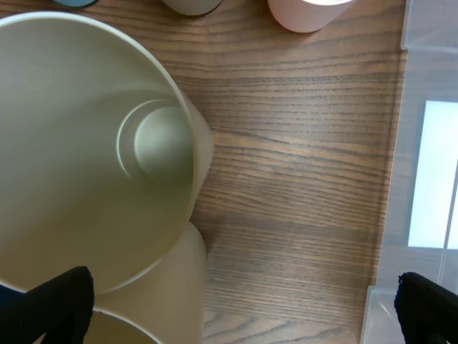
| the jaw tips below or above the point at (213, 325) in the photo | above |
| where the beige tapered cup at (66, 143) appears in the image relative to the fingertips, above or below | above |
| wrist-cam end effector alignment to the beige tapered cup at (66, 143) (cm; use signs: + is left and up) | [+10.1, +1.1] |
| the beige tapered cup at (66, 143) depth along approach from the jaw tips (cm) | 9.1 |
